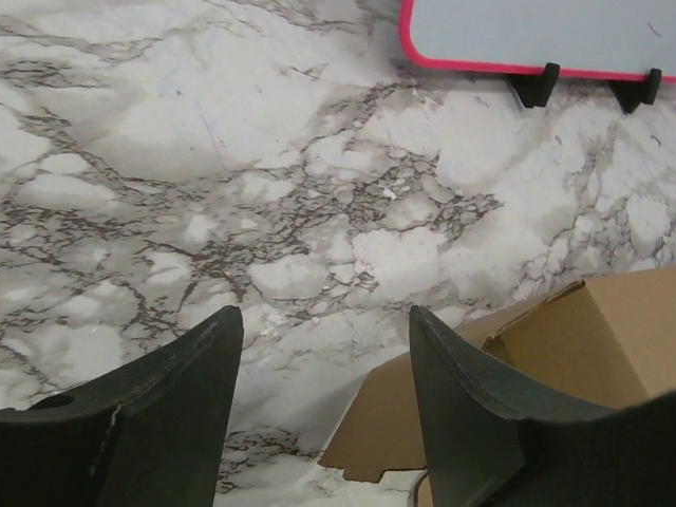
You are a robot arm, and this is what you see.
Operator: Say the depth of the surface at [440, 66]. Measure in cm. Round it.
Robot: 29 cm
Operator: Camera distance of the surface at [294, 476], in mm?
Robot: 194 mm
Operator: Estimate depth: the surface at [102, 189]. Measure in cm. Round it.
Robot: 20 cm
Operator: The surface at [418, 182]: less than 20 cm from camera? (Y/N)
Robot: N
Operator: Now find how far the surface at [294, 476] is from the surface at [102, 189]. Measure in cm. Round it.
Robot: 15 cm
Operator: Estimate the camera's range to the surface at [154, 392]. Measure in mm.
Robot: 81 mm
